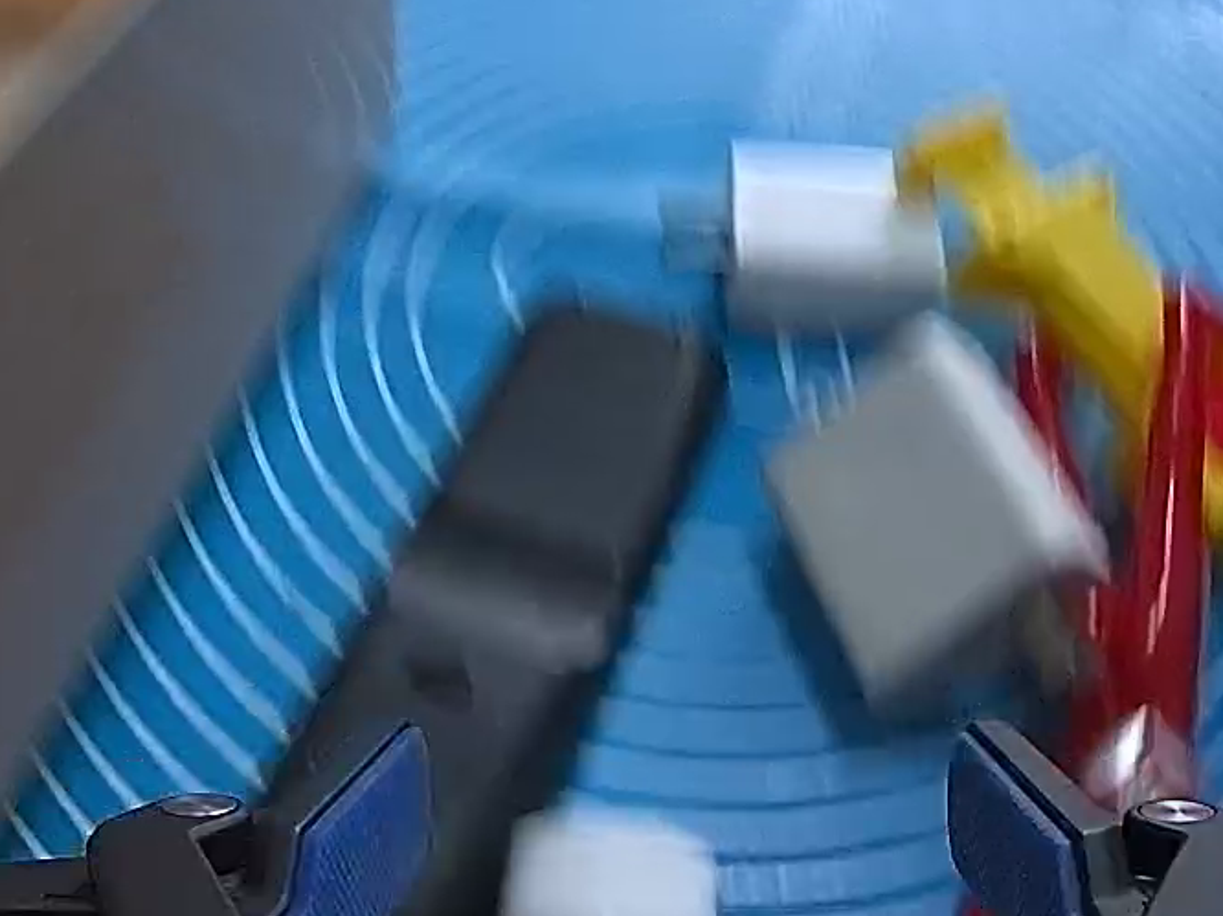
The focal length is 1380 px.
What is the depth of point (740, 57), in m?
0.365
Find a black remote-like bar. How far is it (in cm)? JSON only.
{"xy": [535, 507], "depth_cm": 25.9}
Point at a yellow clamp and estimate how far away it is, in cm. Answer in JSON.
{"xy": [1058, 250], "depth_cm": 27.9}
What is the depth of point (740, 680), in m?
0.253
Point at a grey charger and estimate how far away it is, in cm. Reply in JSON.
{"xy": [930, 544], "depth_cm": 23.3}
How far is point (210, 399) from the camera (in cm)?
25.9
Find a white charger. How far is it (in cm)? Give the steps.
Pixel: (829, 232)
Edges: (724, 237), (946, 246)
Size in the image = sqrt((946 - 724)**2 + (246 - 237)**2) = 222 px
True size ~ 4.8 cm
Distance from the camera = focal length * true size / size in the image = 1380 * 4.8 / 222 = 29.8 cm
